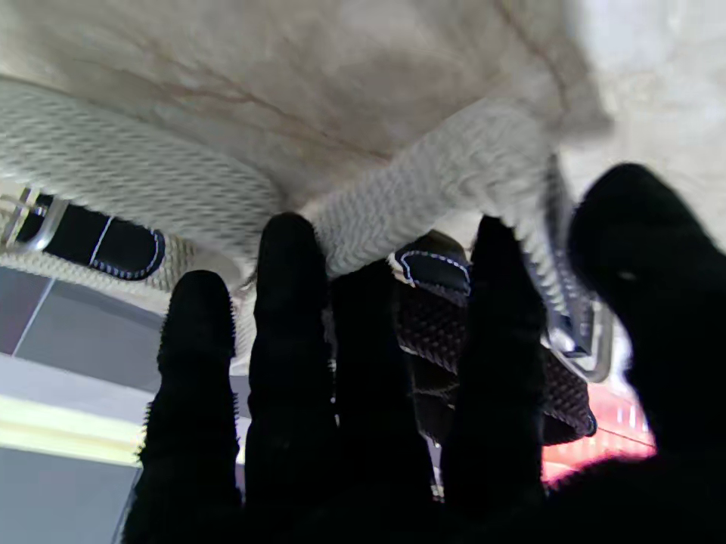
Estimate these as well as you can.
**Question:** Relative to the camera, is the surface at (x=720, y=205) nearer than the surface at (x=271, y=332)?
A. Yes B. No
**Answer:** B.

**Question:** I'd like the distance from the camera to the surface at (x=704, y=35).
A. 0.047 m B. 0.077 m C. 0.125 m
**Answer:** B.

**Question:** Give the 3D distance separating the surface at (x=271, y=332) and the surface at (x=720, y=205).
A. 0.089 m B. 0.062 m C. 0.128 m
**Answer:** C.

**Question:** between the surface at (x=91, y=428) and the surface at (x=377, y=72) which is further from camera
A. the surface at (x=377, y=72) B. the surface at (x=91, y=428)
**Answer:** B.

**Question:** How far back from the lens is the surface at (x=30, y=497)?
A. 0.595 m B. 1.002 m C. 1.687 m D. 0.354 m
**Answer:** D.

